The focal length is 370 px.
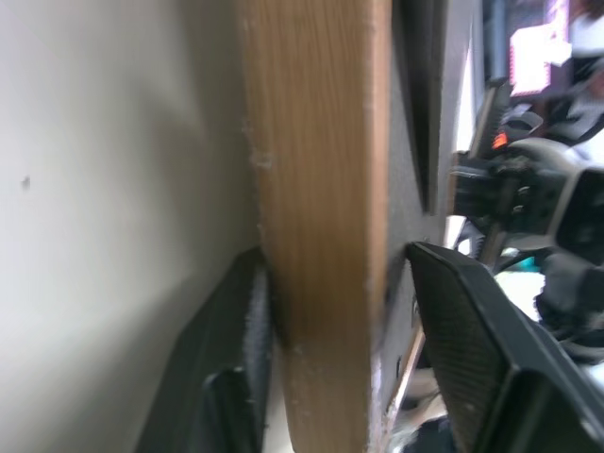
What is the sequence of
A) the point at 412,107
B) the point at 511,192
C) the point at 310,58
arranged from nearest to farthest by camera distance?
the point at 310,58, the point at 412,107, the point at 511,192

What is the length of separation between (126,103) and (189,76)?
1.5 centimetres

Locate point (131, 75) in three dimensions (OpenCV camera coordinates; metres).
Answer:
(-0.032, -0.029, 0.069)

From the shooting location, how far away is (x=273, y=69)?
6.4 cm

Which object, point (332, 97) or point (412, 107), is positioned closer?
point (332, 97)

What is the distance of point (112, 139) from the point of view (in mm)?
68

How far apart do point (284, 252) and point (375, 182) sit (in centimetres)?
2.3

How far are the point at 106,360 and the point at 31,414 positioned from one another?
13 millimetres

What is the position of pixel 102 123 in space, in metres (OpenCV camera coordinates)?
(-0.036, -0.019, 0.066)

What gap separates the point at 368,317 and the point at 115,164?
56 mm

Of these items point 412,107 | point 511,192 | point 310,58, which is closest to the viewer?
point 310,58

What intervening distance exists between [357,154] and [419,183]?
2.14 inches

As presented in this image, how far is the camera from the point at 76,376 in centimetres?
6.6

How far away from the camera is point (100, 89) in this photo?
65mm

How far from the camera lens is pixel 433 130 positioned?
0.338ft

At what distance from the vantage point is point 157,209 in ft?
0.245

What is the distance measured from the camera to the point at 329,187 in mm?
67

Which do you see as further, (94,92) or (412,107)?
(412,107)

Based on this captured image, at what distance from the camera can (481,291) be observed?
0.069m

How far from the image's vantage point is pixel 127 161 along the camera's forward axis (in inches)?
2.75

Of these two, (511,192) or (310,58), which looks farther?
(511,192)

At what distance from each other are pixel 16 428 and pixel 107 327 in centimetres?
1.9

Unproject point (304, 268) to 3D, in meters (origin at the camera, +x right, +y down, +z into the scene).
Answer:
(0.000, 0.008, 0.073)
